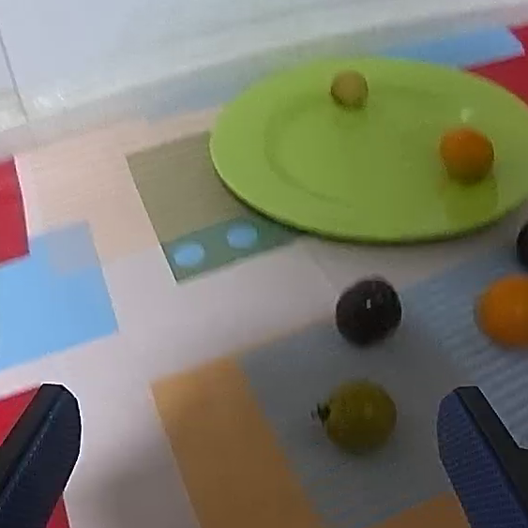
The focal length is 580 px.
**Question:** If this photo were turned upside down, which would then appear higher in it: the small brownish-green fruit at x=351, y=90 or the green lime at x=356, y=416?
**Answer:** the green lime

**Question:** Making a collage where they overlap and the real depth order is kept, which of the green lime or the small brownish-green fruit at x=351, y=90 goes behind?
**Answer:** the small brownish-green fruit

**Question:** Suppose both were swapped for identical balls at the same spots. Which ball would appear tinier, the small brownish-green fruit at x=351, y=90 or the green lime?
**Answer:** the small brownish-green fruit

